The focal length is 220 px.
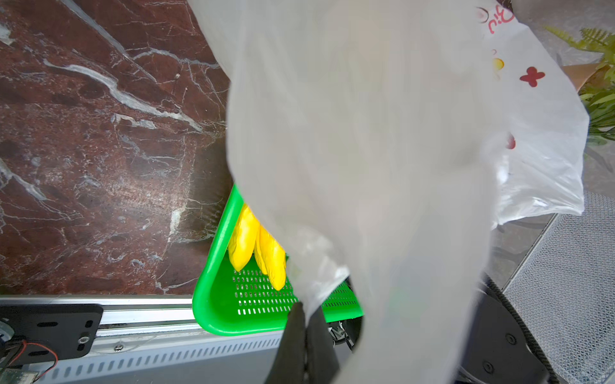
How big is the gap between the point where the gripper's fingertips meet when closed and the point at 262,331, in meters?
0.238

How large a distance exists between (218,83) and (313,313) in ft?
0.826

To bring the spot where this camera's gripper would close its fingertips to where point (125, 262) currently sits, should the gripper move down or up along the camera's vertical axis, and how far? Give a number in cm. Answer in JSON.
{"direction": "down", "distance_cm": 3.4}

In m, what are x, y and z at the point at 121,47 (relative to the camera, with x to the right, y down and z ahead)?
(-0.172, -0.126, 0.200)

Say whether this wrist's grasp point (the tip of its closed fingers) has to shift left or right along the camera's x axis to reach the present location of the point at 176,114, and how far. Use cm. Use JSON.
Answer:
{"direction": "left", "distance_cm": 14.4}

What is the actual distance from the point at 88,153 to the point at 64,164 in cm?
2.2

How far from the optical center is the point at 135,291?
0.953 ft

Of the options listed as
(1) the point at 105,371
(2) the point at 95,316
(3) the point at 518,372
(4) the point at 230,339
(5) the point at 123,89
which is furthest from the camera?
(4) the point at 230,339

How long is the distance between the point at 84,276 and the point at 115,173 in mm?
128

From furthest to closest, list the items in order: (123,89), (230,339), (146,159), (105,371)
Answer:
(230,339)
(105,371)
(146,159)
(123,89)

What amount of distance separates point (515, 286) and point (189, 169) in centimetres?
78.3

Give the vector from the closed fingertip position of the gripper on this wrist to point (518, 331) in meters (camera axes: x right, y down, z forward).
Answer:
(0.145, 0.039, 0.051)

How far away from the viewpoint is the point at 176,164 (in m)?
0.257

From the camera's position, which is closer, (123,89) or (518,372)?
(518,372)

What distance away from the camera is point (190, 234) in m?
0.298

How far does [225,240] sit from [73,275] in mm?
197

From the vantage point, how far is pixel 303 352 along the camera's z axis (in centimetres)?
6.8

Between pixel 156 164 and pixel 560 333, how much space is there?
2.823 ft

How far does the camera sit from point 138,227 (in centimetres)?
26.3

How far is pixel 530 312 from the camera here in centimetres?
53.0

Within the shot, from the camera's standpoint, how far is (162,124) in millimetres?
237

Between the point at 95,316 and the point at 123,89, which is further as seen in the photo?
the point at 95,316

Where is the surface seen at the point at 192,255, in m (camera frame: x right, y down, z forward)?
(-0.164, 0.088, 0.312)

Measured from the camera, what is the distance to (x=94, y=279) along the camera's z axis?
0.261m

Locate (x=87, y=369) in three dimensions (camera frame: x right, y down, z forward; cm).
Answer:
(-29.4, 22.4, 28.8)

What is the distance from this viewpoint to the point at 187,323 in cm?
34.8

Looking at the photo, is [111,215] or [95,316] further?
[95,316]
